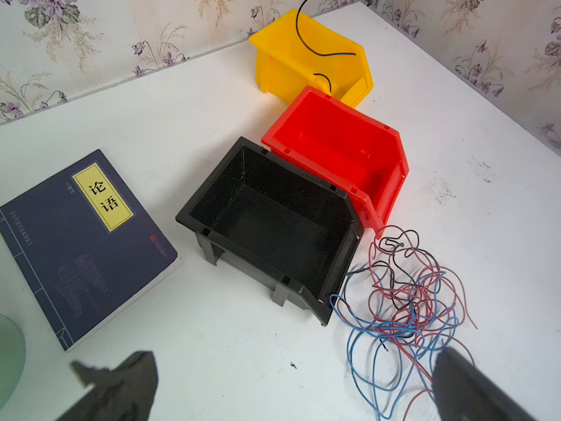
Q: Estimate the distance from the camera to the point at (334, 313). Report lengths in inches.
A: 13.4 inches
Q: Estimate the camera's range to the point at (232, 264). Report lengths in inches.
A: 13.6 inches
Q: what depth is the point at (180, 365) at
Report lengths in inches.
A: 12.0 inches
Q: Tell me how far into the scene the dark blue book at (82, 242) sits, measured from the camera. Report lengths in inches.
A: 13.4 inches
Q: Looking at this photo, would you say the point at (492, 419) is nearer to the camera than the point at (525, 239)? (Y/N)
A: Y
Q: Tell me if the point at (411, 81) is nearer to the camera than 40 inches. (Y/N)
A: Y
Q: Estimate the camera's range to the point at (440, 409). Report lengths in inches.
A: 3.6 inches
